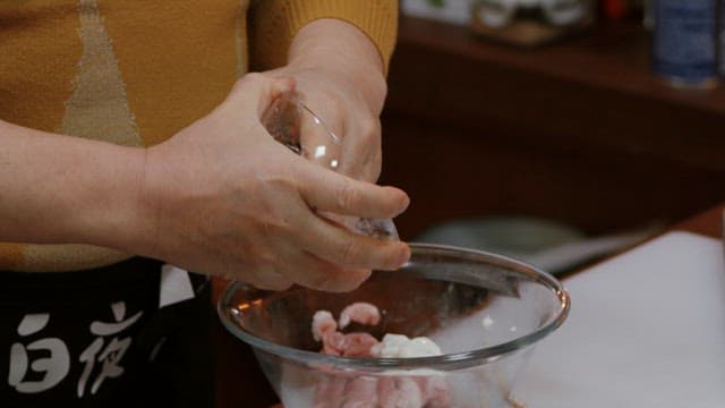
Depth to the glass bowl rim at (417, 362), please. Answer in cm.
126.6 centimeters
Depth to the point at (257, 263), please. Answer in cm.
129.5 centimeters
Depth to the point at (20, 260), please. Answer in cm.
147.8 centimeters
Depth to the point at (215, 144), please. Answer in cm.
126.9 centimeters
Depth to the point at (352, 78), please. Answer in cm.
146.2 centimeters
